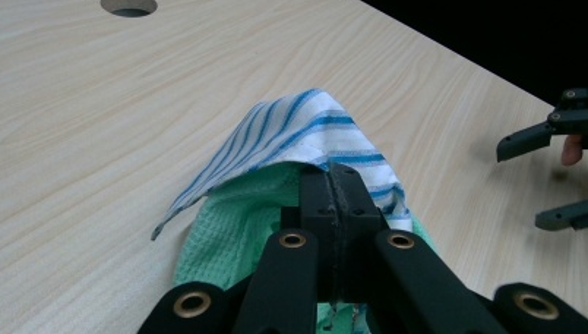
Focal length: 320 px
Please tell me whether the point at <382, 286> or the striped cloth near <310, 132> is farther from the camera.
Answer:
the striped cloth near <310, 132>
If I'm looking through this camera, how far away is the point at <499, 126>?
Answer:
31.7 cm
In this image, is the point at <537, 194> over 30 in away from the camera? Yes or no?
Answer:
no
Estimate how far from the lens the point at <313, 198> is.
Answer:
9.1 cm
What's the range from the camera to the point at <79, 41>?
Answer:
26.4 cm
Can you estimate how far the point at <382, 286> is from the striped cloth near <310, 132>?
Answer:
7.8 cm
